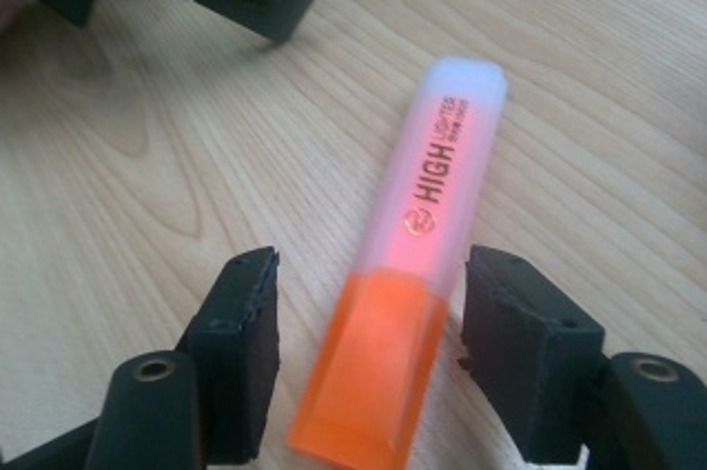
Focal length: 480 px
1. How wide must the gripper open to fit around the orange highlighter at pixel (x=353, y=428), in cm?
It measures about 2 cm.
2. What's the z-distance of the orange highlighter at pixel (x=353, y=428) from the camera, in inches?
Somewhere near 4 in.
